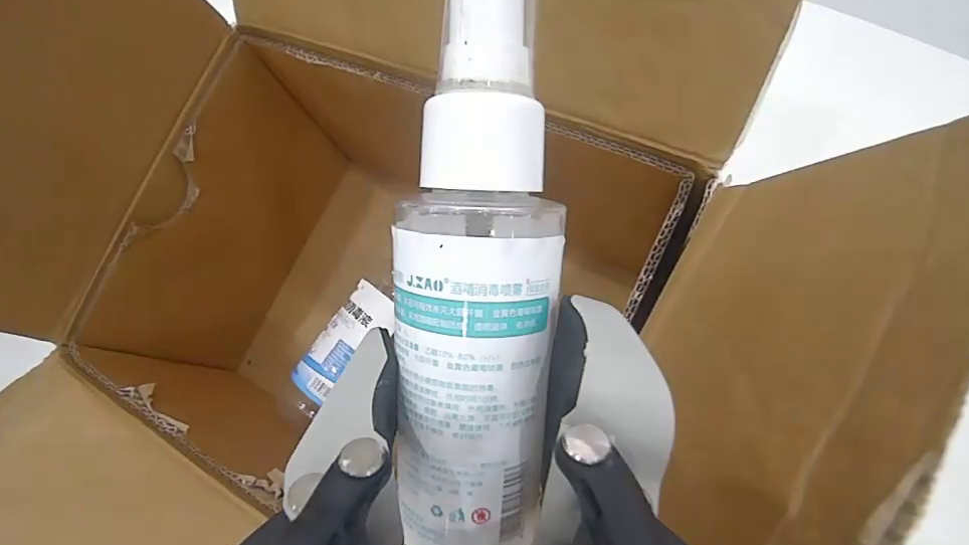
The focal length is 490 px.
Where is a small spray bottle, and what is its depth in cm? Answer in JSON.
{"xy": [478, 249], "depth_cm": 10.0}
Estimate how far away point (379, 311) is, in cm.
35.8
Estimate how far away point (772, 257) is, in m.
0.163
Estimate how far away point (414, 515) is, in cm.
12.5
